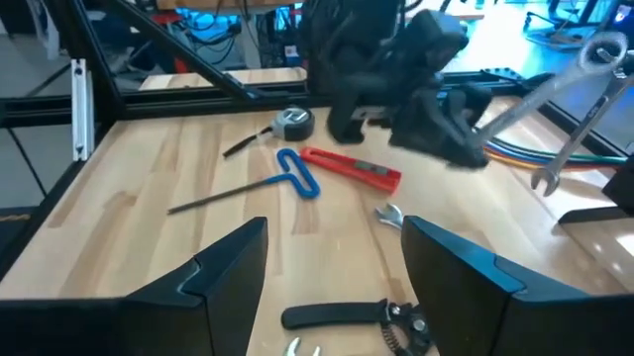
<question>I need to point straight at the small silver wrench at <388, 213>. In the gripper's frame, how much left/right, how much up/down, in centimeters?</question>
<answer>Go 8 cm right and 12 cm down.</answer>
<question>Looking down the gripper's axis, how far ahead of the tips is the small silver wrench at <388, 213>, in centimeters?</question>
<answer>Approximately 24 cm.</answer>
